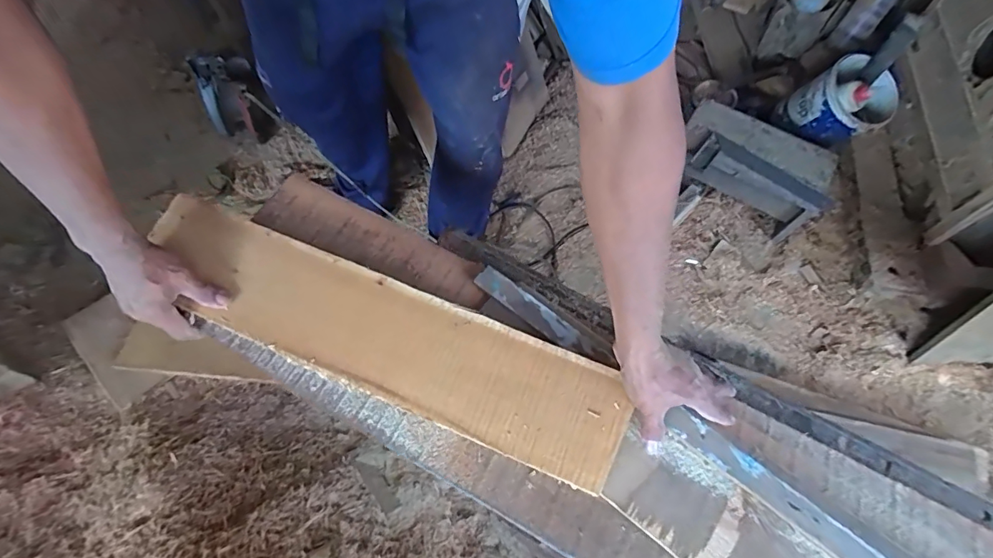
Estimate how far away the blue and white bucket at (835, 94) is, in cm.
118.2
